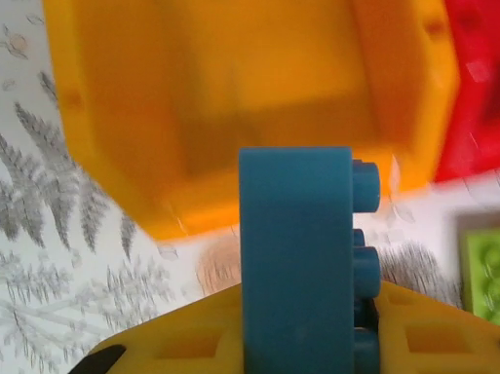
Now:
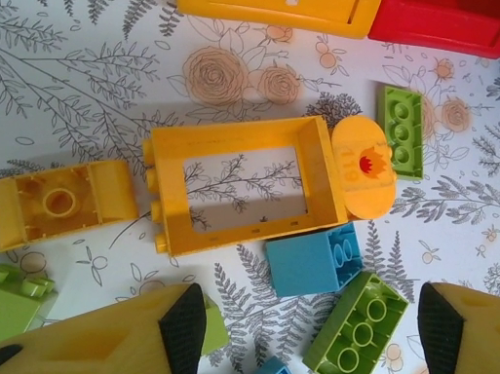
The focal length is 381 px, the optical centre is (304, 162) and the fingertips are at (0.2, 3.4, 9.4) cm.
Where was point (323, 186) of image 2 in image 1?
out of view
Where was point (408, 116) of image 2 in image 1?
out of view
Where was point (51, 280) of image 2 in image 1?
out of view
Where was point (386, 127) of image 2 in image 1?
[474, 284]
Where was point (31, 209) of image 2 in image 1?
out of view
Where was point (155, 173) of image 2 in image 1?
out of view
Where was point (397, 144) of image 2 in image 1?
[494, 310]
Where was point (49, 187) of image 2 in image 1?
out of view
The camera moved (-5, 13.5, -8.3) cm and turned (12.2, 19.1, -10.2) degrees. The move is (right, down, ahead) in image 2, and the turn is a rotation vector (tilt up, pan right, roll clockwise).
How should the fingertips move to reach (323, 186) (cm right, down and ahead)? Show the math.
In image 1: out of view, so can't triangulate
Depth ≈ 22.2 cm
Right of the camera = (x - centre x) · depth / focal length = (323 - 304) · 22.2 / 381 = 1.1 cm
Down from the camera = (y - centre y) · depth / focal length = (186 - 162) · 22.2 / 381 = 1.4 cm
From the fingertips = (right, down, depth) - fingertips = (1.1, 1.4, 22.2) - (0.2, 3.4, 9.4) = (0.9, -2.0, 12.8) cm
Between the fingers? no
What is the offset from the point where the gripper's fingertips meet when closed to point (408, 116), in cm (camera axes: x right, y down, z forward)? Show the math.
In image 1: out of view, so can't triangulate
Depth ≈ 27.0 cm
Right of the camera = (x - centre x) · depth / focal length = (408 - 304) · 27.0 / 381 = 7.4 cm
Down from the camera = (y - centre y) · depth / focal length = (116 - 162) · 27.0 / 381 = -3.3 cm
From the fingertips = (right, down, depth) - fingertips = (7.4, -3.3, 27.0) - (0.2, 3.4, 9.4) = (7.2, -6.7, 17.6) cm
Between the fingers? no
